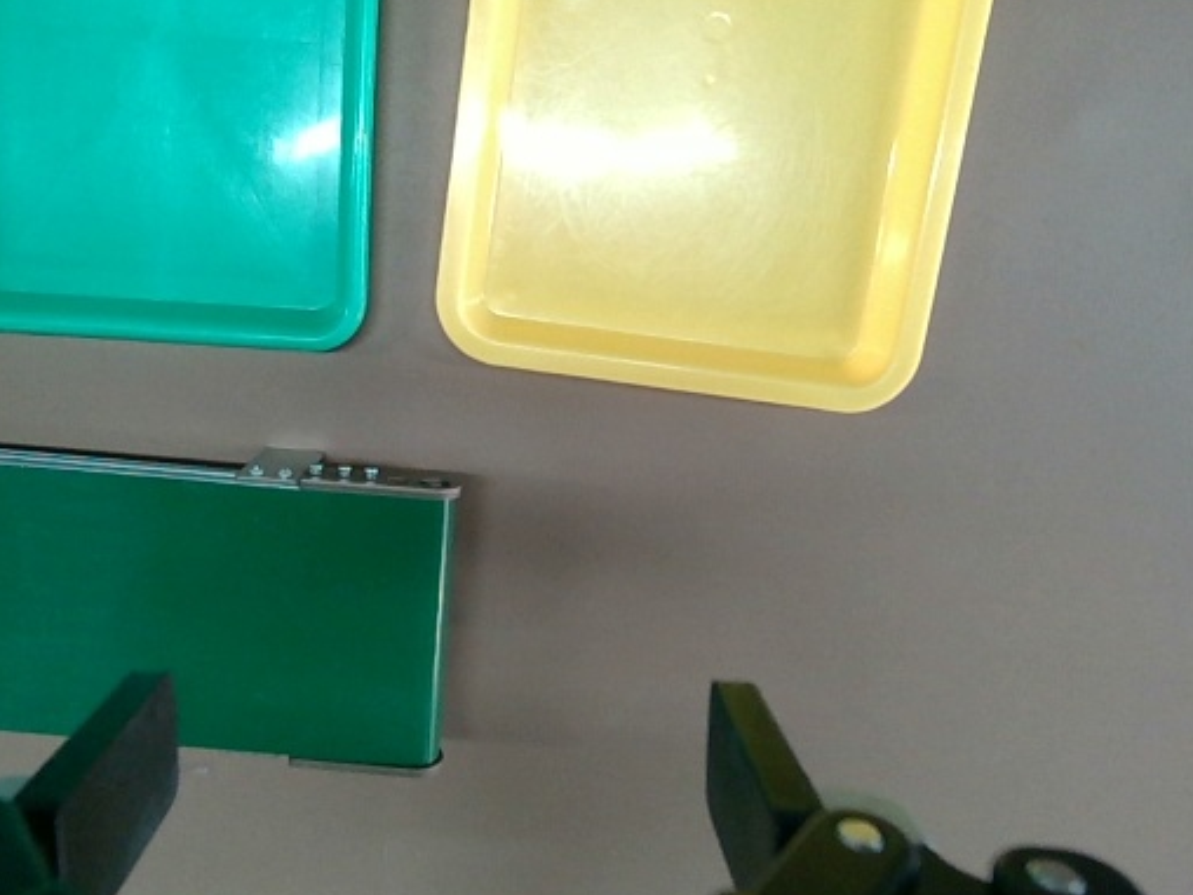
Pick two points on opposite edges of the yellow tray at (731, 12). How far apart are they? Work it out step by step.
True size ≈ 26.3 cm
Edges: (467, 48), (968, 110)
Apparent size = √((968 − 467)² + (110 − 48)²) = 505 px
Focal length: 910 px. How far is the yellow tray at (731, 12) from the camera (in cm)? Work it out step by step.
Distance = focal length × true size / apparent size = 910 × 26.3 / 505 = 47.4 cm
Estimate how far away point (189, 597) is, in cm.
47.7
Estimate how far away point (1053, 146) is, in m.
0.497
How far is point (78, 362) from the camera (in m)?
0.531
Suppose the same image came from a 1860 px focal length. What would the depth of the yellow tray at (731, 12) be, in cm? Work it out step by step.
Distance = focal length × true size / apparent size = 1860 × 26.3 / 505 = 96.9 cm
